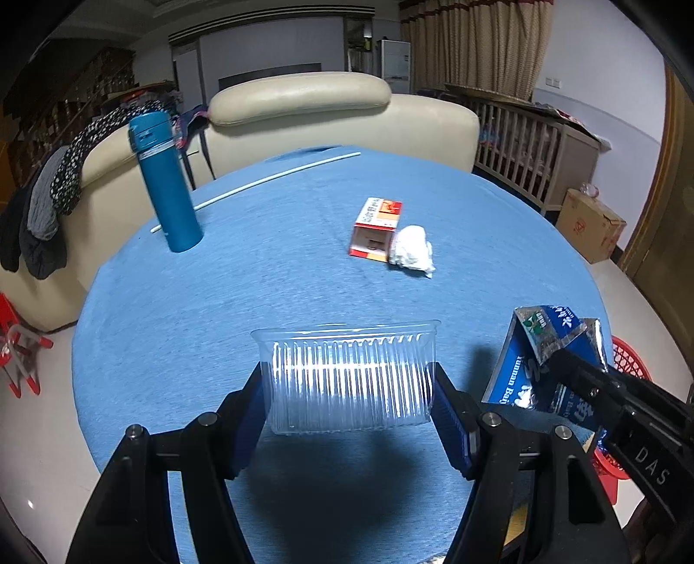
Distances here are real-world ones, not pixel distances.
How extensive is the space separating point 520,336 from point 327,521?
0.180 m

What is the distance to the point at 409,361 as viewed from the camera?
105mm

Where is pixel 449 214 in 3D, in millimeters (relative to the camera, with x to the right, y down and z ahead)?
(174, -139, 408)

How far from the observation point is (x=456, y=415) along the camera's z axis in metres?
0.078

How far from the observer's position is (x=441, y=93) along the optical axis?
257.6 cm

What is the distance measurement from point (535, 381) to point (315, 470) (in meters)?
0.160

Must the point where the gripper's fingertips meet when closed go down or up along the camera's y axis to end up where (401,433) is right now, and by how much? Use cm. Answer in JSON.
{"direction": "down", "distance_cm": 6.7}

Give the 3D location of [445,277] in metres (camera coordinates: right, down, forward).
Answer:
(0.117, -0.024, 0.297)

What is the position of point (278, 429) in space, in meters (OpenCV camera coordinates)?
(-0.027, 0.053, 0.095)

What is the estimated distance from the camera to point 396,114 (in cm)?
65.1

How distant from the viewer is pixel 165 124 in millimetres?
236

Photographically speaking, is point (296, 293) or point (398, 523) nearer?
point (398, 523)

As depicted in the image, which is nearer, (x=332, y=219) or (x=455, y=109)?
(x=332, y=219)

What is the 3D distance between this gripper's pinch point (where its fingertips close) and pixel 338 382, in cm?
2.8

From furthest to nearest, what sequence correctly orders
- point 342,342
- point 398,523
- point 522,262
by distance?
1. point 522,262
2. point 398,523
3. point 342,342

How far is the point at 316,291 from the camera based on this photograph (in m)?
0.286

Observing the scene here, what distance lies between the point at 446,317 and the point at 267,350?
0.201 metres

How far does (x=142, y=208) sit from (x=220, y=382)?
0.770m

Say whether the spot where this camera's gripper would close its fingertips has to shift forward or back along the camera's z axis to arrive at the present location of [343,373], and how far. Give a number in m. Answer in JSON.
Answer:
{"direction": "back", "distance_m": 0.027}

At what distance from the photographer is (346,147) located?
695 mm

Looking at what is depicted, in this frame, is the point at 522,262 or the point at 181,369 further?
the point at 522,262

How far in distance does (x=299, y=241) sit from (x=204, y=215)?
23.7 centimetres

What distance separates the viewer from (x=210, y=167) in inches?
25.19

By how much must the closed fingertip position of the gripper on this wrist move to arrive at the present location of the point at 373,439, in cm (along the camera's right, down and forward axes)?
(2.1, 6.9, 4.5)

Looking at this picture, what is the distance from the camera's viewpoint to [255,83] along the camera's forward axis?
0.520 metres

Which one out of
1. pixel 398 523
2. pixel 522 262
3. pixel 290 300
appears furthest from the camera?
pixel 522 262

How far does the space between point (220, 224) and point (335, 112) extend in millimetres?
485
